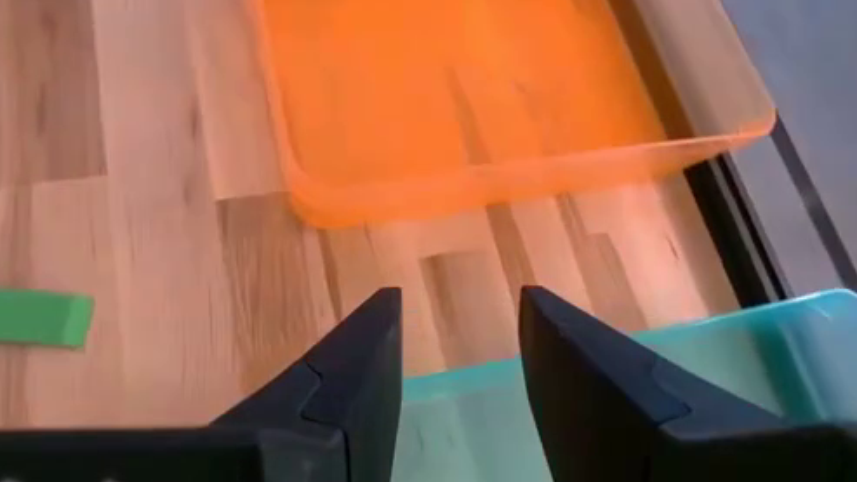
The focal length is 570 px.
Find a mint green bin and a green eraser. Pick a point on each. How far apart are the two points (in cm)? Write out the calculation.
Mint green bin: at (798, 354), depth: about 29.7 cm
Green eraser: at (33, 317), depth: about 21.9 cm
Gap across the image: about 35.6 cm
Depth gap = 29.7 - 21.9 = 7.8 cm
Distance = sqrt(gap across the image^2 + depth gap^2) = sqrt(35.6^2 + 7.8^2) = 36.4 cm
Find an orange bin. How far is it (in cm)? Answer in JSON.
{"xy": [504, 56], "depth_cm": 34.7}
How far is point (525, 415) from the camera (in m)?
0.269
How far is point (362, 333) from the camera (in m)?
0.083
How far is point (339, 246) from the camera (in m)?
0.273
